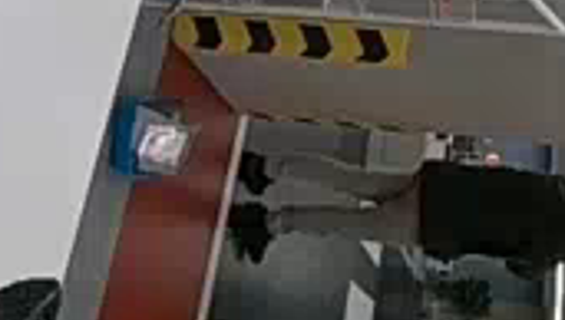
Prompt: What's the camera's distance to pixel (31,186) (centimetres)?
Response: The depth is 44.2 cm.

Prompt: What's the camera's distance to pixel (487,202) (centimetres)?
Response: The depth is 307.8 cm.

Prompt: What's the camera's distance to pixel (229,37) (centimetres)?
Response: The depth is 243.8 cm.

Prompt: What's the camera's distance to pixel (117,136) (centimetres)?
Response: The depth is 216.5 cm.

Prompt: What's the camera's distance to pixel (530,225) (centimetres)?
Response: The depth is 301.8 cm.

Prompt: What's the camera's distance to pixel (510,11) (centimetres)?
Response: The depth is 219.3 cm.

